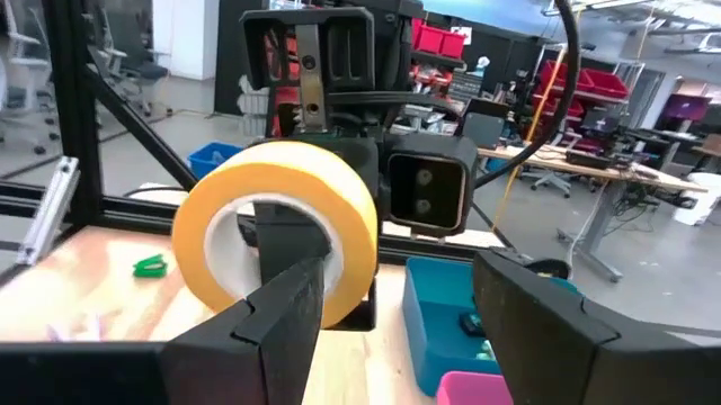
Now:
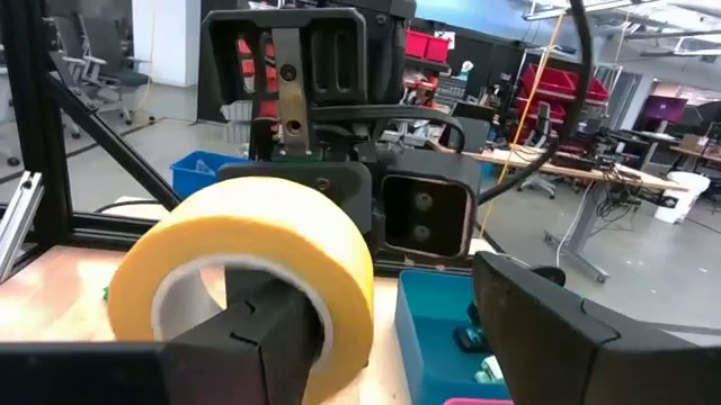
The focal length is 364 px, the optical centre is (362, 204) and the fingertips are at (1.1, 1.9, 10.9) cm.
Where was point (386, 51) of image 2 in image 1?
[395, 46]
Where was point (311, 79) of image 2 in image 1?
[328, 68]
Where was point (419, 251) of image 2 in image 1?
[421, 223]
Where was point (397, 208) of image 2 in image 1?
[401, 184]
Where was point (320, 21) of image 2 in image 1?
[335, 19]
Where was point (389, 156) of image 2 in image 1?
[394, 138]
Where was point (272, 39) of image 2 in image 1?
[295, 35]
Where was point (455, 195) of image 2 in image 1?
[453, 172]
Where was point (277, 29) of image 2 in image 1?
[300, 26]
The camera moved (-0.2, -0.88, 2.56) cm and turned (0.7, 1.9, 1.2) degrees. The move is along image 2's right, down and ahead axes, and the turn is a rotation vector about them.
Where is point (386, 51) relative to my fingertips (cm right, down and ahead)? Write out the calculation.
Match in image 1: (395, 46)
Lens distortion: small
Without the rotation = (395, 46) rotated by (-0.7, -1.9, -1.2) degrees = (379, 51)
Disparity in x = 379 - 386 = -7 px, too small to triangulate
Depth ≈ 20.1 cm
Right of the camera = (x - centre x) · depth / focal length = (386 - 362) · 20.1 / 364 = 1.3 cm
Down from the camera = (y - centre y) · depth / focal length = (51 - 204) · 20.1 / 364 = -8.4 cm
From the fingertips = (right, down, depth) - fingertips = (1.3, -8.4, 20.1) - (1.1, 1.9, 10.9) = (0.2, -10.3, 9.2) cm
Would the fingertips close on that exact spot? no
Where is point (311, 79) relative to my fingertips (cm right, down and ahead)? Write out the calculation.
Match in image 1: (328, 68)
Lens distortion: small
Without the rotation = (328, 68) rotated by (-0.7, -1.9, -1.2) degrees = (313, 73)
Disparity in y = 73 - 79 = -6 px, too small to triangulate
Depth ≈ 14.1 cm
Right of the camera = (x - centre x) · depth / focal length = (311 - 362) · 14.1 / 364 = -2.0 cm
Down from the camera = (y - centre y) · depth / focal length = (79 - 204) · 14.1 / 364 = -4.8 cm
From the fingertips = (right, down, depth) - fingertips = (-2.0, -4.8, 14.1) - (1.1, 1.9, 10.9) = (-3.1, -6.7, 3.2) cm
Would the fingertips close on that exact spot? no
